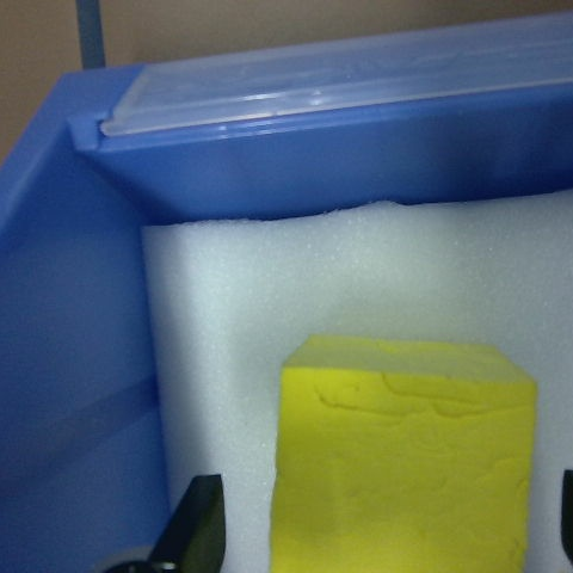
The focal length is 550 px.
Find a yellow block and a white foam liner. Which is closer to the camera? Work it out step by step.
Yellow block: at (400, 460), depth ≈ 12.8 cm
White foam liner: at (414, 276), depth ≈ 18.8 cm
Depths: 12.8 < 18.8
Answer: yellow block
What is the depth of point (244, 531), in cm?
19.8
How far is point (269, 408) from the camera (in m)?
0.195
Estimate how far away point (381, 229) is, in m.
0.188
